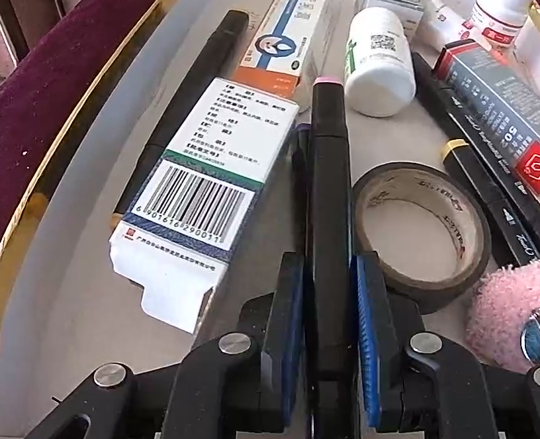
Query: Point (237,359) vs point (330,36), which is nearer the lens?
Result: point (237,359)
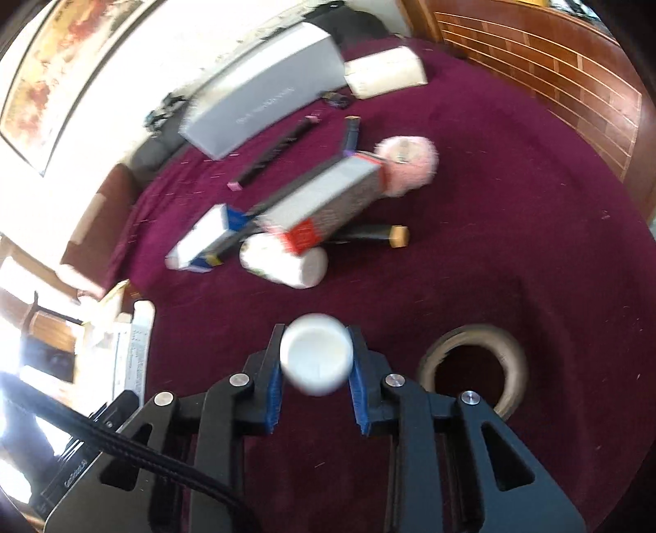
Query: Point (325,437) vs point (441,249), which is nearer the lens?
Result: point (325,437)
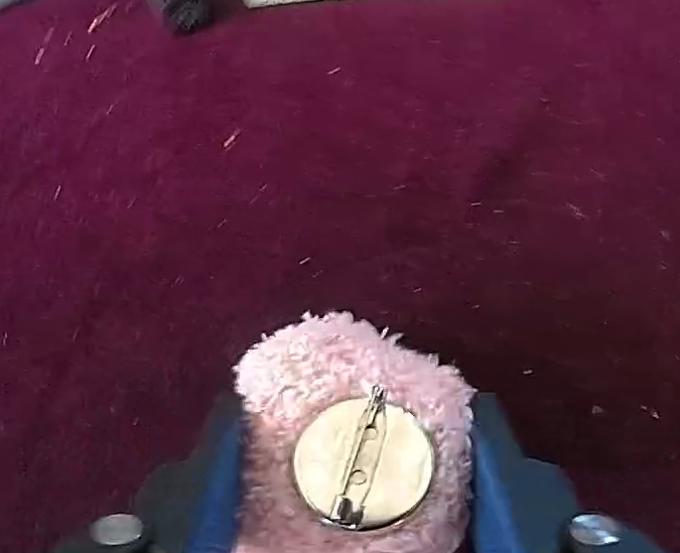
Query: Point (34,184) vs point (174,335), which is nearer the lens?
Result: point (174,335)
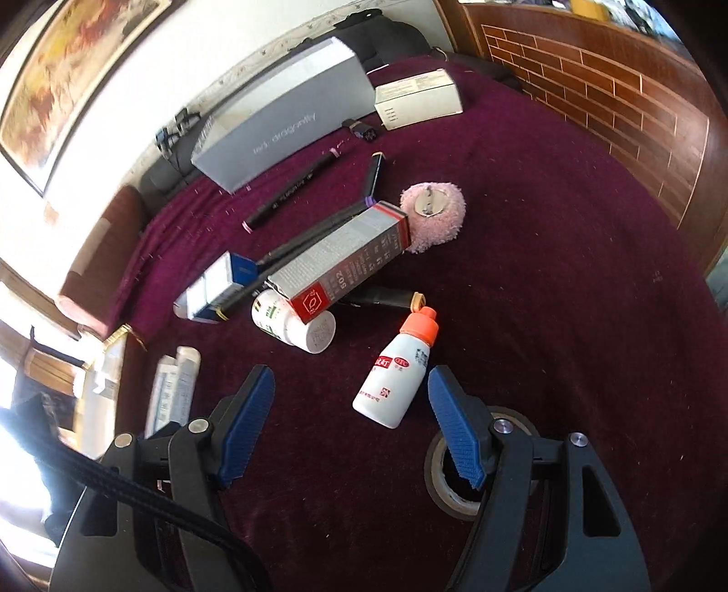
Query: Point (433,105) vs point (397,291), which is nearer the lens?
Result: point (397,291)
